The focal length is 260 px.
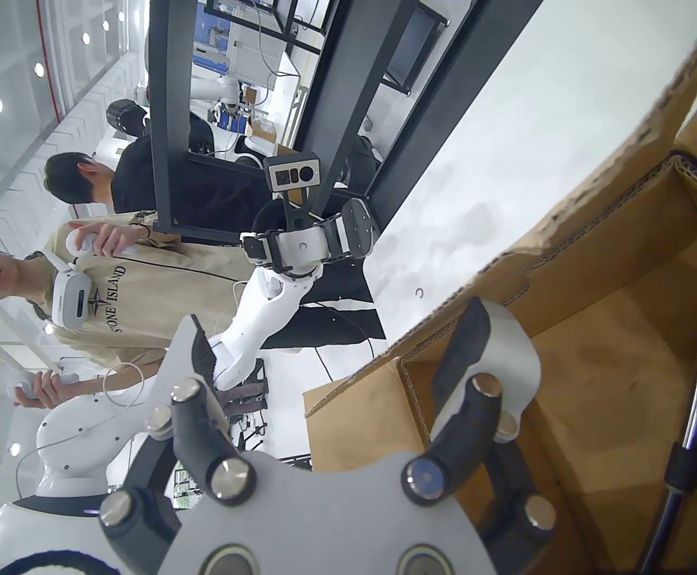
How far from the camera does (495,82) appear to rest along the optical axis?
347 millimetres

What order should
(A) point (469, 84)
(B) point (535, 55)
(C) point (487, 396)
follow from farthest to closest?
(A) point (469, 84)
(B) point (535, 55)
(C) point (487, 396)

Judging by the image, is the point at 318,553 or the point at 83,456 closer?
the point at 318,553

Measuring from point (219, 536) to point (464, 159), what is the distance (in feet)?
1.558

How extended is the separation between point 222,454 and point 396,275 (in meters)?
0.491

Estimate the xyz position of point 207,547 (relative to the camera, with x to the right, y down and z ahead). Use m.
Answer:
(-0.025, 0.050, 0.048)

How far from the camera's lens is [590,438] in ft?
0.760

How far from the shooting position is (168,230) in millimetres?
583

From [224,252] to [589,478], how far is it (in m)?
0.879

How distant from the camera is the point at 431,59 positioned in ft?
4.119

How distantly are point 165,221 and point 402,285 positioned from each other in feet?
1.725

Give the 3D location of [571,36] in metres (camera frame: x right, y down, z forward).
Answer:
(0.266, -0.291, 0.258)

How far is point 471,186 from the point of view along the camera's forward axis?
0.384 m

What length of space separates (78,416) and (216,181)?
26.23 inches

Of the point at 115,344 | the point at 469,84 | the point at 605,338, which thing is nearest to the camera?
the point at 605,338

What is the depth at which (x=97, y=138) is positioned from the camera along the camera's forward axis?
371.7cm

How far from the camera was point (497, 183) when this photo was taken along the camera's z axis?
1.141ft

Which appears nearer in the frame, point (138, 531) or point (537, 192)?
point (138, 531)

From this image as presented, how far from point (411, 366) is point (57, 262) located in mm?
938

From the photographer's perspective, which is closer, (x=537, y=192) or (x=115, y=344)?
(x=537, y=192)

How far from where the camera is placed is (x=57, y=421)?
0.364m

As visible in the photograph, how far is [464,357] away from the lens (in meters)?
0.084

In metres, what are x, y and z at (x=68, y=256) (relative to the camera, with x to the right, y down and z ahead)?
(-0.747, -0.091, 0.689)
